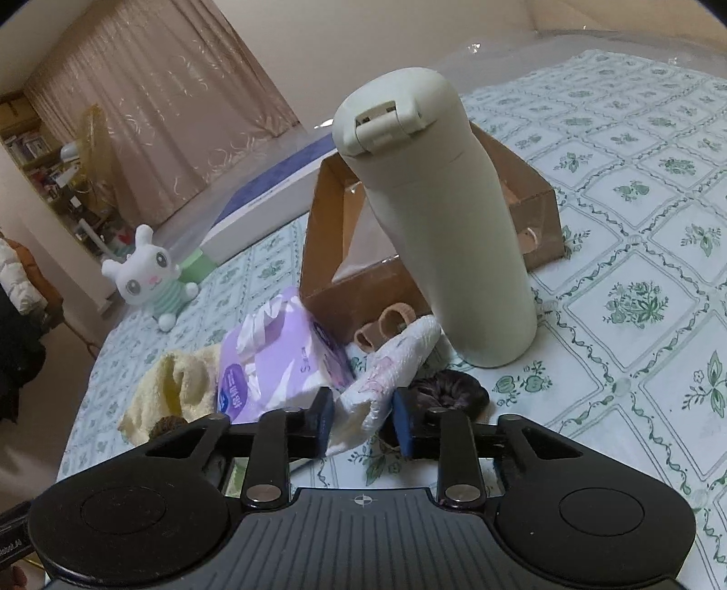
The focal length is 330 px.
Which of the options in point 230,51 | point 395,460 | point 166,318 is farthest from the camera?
point 230,51

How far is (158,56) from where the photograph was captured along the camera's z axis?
133.0cm

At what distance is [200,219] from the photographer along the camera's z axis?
3.754ft

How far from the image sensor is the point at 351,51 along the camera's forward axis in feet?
3.409

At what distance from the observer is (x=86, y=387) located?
1286 mm

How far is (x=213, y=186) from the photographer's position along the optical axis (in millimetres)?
1747

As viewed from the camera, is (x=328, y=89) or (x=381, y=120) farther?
(x=328, y=89)

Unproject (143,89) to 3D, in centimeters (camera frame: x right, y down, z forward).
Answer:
(-136.2, -139.9, 143.1)

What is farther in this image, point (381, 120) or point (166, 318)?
point (166, 318)

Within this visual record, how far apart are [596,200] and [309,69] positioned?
1.253 m

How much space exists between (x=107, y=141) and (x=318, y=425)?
2001 millimetres

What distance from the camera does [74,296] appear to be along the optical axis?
1.356m

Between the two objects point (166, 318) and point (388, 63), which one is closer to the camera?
point (166, 318)

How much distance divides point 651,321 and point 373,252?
0.257 m

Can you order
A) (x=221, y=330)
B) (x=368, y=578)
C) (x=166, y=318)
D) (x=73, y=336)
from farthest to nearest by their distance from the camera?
(x=73, y=336) → (x=166, y=318) → (x=221, y=330) → (x=368, y=578)

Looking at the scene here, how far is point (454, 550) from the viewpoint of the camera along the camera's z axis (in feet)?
0.140

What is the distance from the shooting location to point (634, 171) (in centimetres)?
24.1

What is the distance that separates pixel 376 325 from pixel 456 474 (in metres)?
0.208

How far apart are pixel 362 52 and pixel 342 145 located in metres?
1.330

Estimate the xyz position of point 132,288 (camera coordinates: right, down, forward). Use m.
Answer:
(-0.416, -0.047, 0.514)

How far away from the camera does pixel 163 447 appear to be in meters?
0.070

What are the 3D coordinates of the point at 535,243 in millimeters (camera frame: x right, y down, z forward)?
(132, -54, 233)

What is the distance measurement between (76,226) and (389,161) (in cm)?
217.1
